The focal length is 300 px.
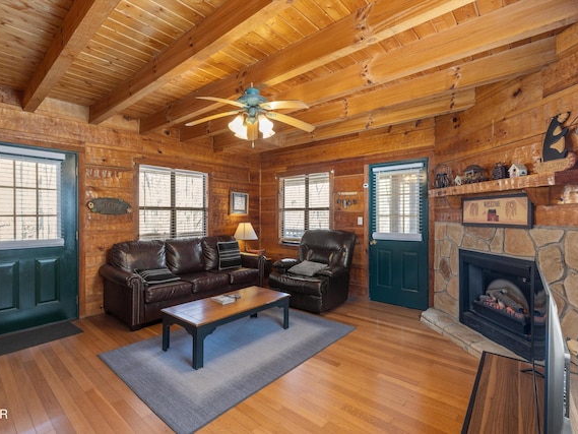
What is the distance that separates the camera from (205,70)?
2.87 meters

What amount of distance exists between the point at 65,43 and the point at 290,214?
4.10 m

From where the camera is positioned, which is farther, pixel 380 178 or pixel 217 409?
pixel 380 178

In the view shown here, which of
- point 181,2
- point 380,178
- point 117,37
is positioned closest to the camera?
point 181,2

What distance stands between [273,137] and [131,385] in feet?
12.5

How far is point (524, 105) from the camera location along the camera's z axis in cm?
268

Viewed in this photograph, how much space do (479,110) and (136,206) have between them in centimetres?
452

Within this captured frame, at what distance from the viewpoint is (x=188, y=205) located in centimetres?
502

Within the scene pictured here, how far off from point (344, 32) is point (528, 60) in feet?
5.27

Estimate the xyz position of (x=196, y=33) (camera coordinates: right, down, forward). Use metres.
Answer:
(-0.67, -1.34, 2.19)

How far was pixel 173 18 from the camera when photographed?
213 cm

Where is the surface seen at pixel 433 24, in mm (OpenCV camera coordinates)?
(1060, -1412, 2220)

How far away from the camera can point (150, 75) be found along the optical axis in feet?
8.85

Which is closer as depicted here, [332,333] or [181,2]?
[181,2]

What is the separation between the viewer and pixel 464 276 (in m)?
3.44

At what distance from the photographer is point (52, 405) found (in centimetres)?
211

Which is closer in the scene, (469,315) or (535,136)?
(535,136)

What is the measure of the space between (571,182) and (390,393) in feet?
6.49

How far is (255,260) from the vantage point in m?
4.86

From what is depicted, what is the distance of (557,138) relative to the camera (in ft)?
7.51

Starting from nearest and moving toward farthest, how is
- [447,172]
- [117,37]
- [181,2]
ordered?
[181,2] < [117,37] < [447,172]

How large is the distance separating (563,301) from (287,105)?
2612 mm

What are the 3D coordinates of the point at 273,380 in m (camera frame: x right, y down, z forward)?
(-0.12, 1.33, 2.44)
